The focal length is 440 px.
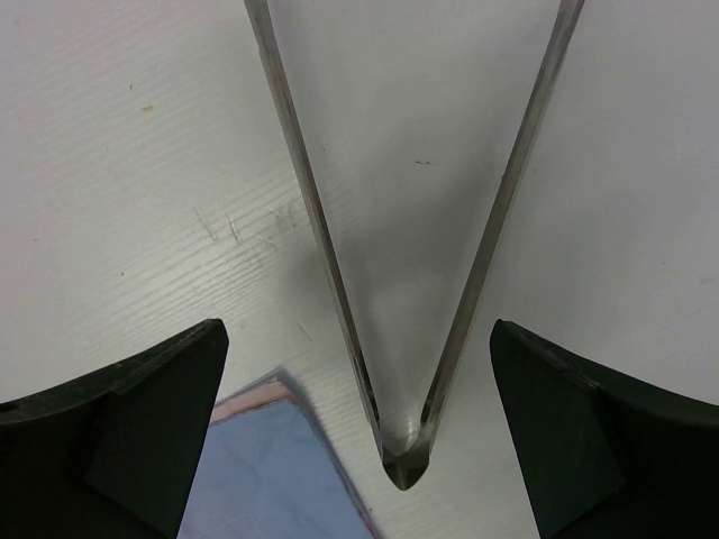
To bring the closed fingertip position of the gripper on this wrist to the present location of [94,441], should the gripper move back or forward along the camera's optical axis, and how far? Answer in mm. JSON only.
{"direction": "back", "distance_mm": 70}

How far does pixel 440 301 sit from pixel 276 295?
0.242 ft

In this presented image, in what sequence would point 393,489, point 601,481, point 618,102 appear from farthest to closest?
point 393,489 > point 618,102 > point 601,481

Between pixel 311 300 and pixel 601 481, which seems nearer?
pixel 601 481

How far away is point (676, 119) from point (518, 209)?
76 millimetres

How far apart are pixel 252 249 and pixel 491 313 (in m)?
0.111

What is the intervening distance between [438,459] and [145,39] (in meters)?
0.229

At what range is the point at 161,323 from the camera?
20.2 cm

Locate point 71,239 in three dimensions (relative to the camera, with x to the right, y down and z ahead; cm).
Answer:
(-12.8, -1.3, 19.7)

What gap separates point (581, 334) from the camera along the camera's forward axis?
0.200 m

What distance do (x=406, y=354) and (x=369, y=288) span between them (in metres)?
0.035

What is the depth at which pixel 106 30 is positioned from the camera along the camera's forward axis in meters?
0.185

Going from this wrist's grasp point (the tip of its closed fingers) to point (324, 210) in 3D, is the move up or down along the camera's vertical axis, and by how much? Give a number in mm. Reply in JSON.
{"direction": "up", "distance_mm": 46}

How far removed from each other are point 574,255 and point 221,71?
0.173 meters

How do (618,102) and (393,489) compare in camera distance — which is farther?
(393,489)

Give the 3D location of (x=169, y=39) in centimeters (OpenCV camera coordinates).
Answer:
(-7.9, -9.6, 18.5)

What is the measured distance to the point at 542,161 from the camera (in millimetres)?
190

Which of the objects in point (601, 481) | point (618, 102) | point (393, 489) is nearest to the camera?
point (601, 481)

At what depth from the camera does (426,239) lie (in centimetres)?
19.5

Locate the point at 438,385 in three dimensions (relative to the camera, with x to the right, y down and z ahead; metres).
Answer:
(0.038, 0.055, 0.204)

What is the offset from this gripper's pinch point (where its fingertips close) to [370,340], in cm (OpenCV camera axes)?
(0.7, 1.2, 5.3)

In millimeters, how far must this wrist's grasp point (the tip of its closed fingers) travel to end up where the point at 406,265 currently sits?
57

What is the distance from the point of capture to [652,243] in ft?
0.636

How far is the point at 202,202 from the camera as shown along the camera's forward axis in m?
0.194

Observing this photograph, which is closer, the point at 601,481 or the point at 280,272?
the point at 601,481

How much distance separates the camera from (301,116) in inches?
7.42

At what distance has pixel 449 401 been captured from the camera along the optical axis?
0.205 meters
